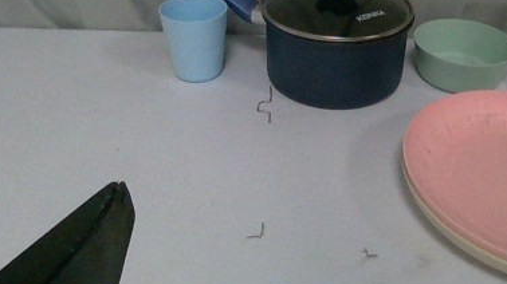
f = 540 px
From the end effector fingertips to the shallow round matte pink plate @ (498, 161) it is 442mm.
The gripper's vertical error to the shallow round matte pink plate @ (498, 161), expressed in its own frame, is 250mm down.
